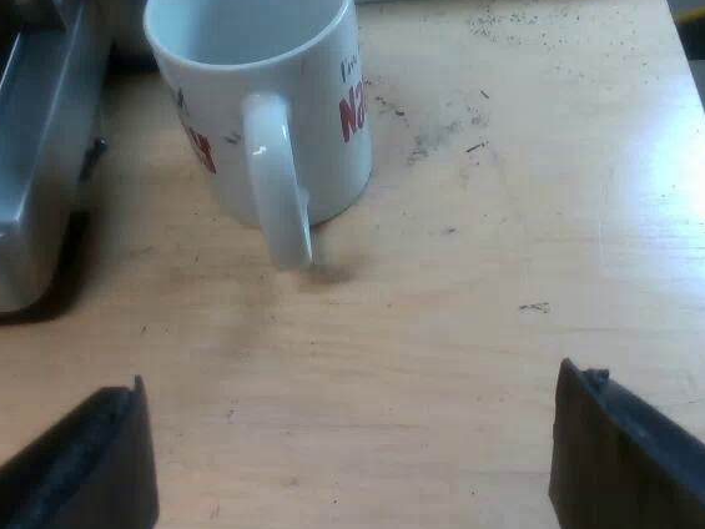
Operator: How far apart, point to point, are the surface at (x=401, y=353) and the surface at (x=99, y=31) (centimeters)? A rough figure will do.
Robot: About 23 cm.
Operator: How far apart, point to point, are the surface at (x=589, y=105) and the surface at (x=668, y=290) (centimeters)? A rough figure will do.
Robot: About 11 cm.
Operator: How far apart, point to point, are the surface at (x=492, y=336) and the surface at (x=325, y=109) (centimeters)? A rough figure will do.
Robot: About 11 cm.
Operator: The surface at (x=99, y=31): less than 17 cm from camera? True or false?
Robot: False.
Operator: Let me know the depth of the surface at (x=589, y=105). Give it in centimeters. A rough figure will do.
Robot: About 38 cm.
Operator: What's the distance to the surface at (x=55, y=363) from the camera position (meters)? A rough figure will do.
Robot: About 0.32 m.
